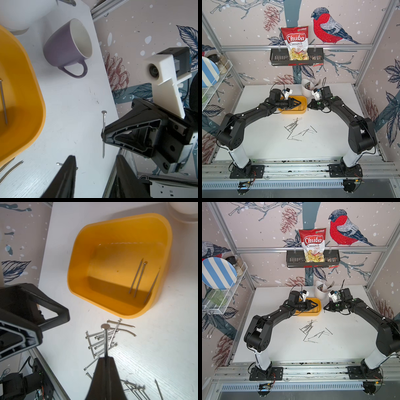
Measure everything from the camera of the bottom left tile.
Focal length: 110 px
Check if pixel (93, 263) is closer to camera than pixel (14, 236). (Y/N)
Y.
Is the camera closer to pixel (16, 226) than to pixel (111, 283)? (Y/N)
N.
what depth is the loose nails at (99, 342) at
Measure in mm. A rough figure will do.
Around 303mm.
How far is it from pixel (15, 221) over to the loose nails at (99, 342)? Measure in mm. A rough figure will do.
Around 641mm.
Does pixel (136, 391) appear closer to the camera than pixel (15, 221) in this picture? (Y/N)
Y.
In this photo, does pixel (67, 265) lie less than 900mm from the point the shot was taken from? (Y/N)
Y.
